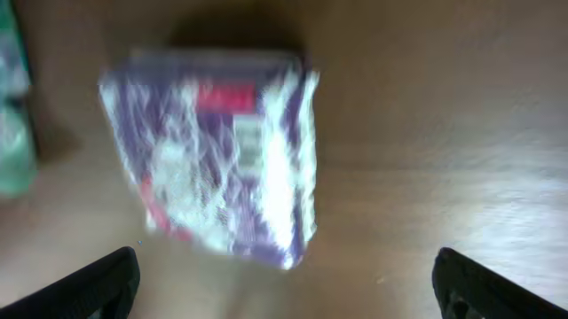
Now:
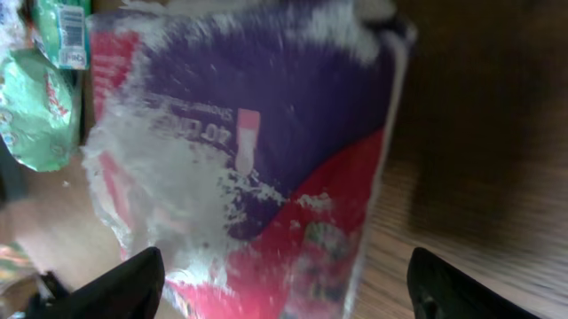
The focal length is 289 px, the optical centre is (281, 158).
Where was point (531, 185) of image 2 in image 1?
[375, 92]
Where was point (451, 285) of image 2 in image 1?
on the gripper
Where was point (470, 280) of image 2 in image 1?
on the gripper
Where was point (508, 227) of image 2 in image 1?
[371, 116]
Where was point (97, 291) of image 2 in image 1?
on the gripper
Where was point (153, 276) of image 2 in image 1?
on the gripper
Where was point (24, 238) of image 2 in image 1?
out of view
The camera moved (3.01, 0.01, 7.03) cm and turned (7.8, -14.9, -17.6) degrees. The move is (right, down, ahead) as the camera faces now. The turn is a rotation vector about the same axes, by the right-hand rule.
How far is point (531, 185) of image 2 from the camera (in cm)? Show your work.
Same point in image 1: (375, 92)
Lens distortion: small
Corrected for the turn = (375, 92) rotated by (-7.8, 14.9, 17.6) degrees = (477, 173)
Disparity in x = 477 - 531 = -54 px
Pixels from centre = 477 - 281 = 196 px
Depth = (focal length * move right - pixels from centre * move ahead) / disparity = (289 * 3.01 - 196 * 7.03) / (-54) = (869.89 - 1377.88) / (-54) = -507.99 / (-54) = 9.4 cm
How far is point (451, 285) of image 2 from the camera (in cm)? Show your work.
Same point in image 1: it moves with the camera, so can't triangulate
Estimated depth ≈ 6.9 cm
